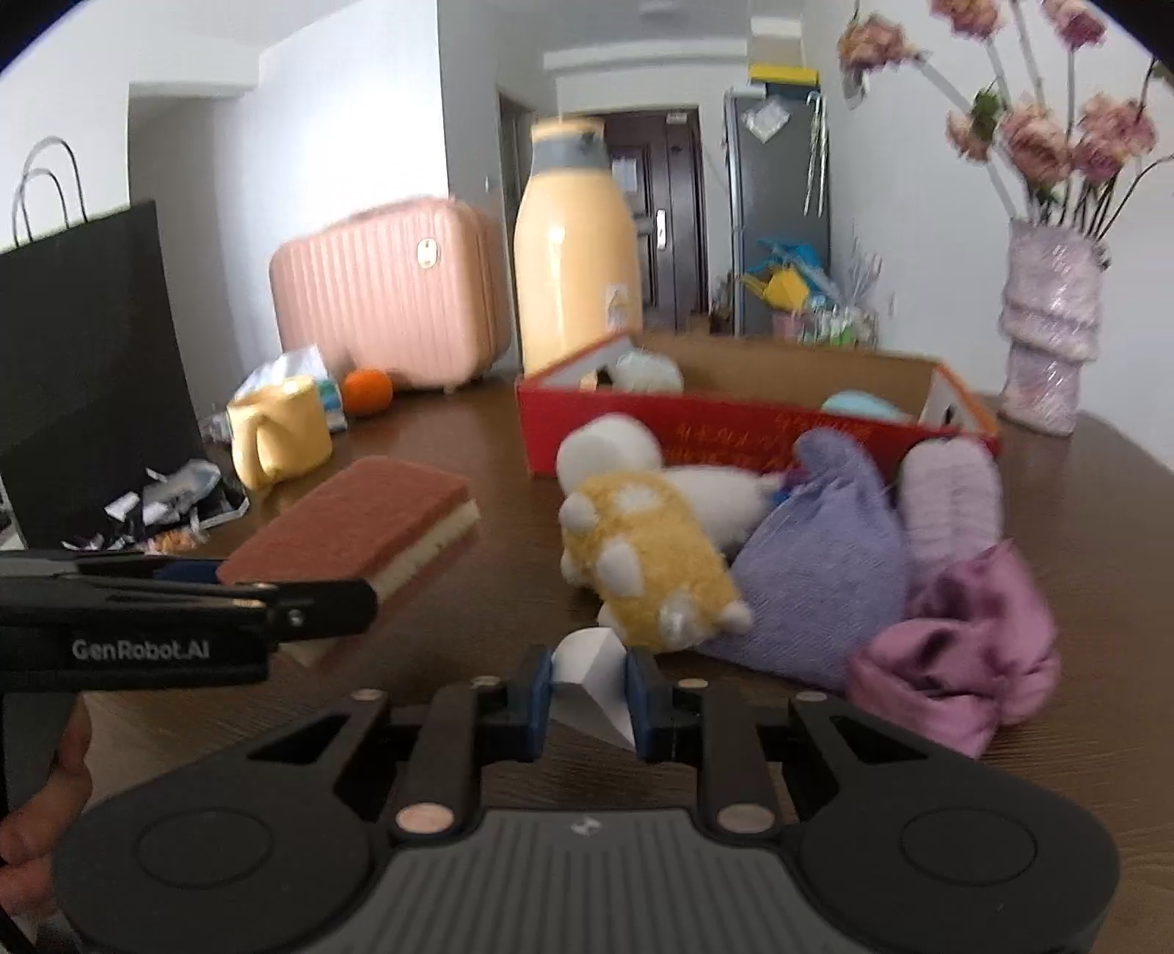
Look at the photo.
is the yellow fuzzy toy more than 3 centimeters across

yes

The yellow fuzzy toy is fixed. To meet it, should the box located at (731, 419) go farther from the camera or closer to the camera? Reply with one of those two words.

closer

